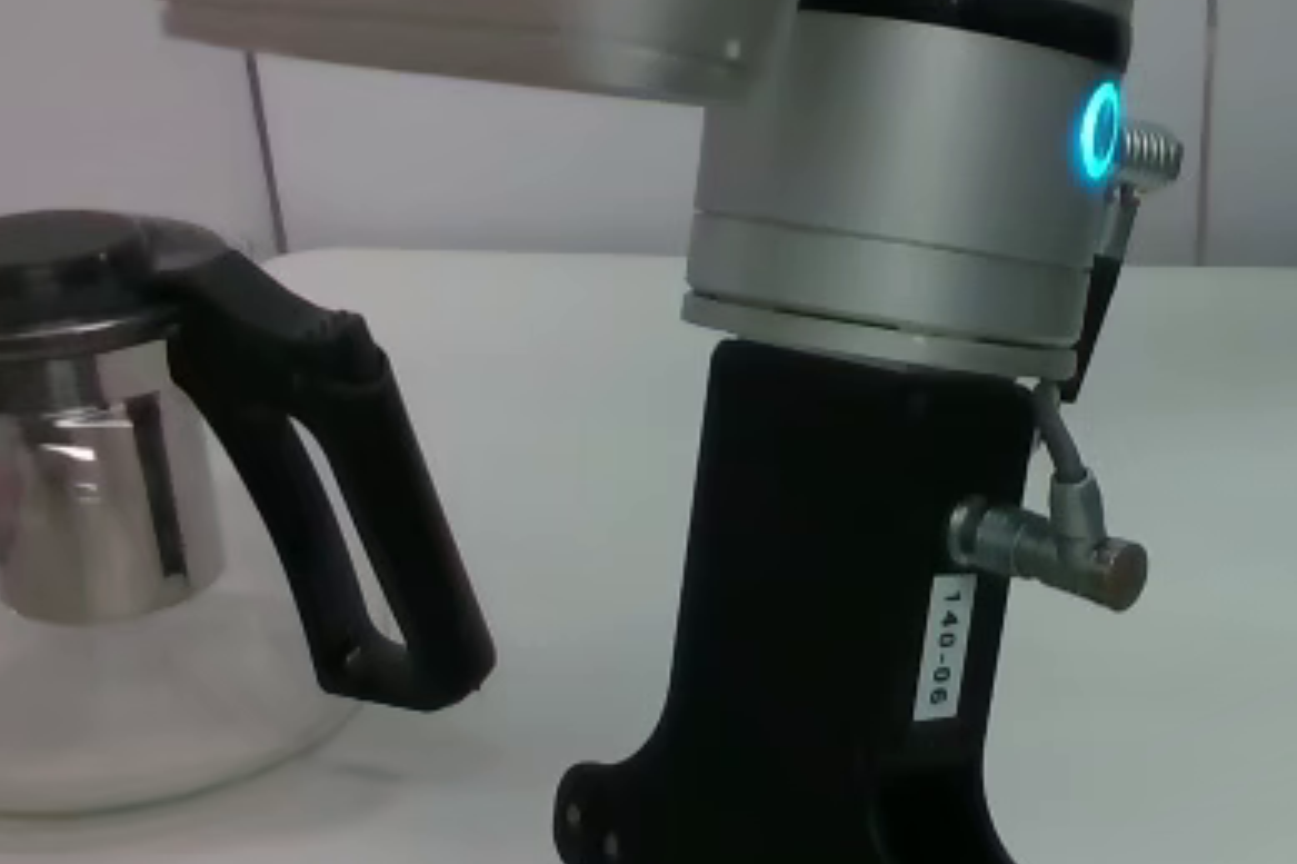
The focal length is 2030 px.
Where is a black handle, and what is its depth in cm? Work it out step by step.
Position in the image: (271, 361)
Endpoints: (225, 252), (442, 706)
Size in the image = √((442 − 225)² + (706 − 252)²) = 503 px
Physical size ≈ 10.9 cm
Distance from the camera = focal length × physical size / size in the image = 2030 × 10.9 / 503 = 44.0 cm
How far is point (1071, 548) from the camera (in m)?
0.252
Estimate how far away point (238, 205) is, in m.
0.809
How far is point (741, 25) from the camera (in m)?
0.210
